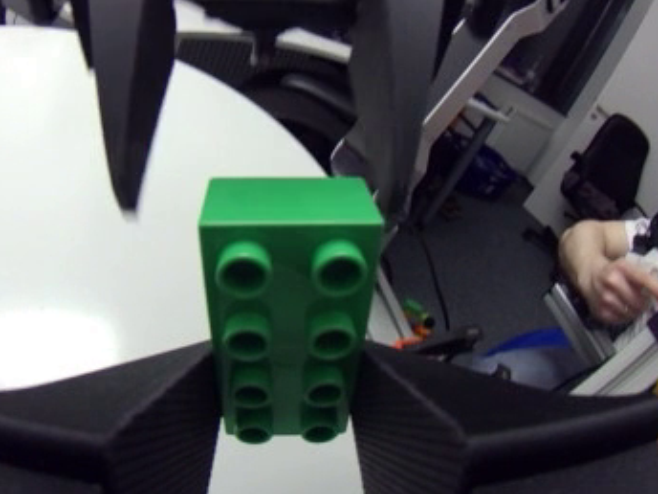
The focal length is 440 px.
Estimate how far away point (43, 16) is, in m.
0.119
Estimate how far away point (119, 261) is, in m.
0.396
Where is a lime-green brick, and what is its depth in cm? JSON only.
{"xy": [289, 228], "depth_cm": 7.5}
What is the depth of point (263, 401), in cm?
9.4
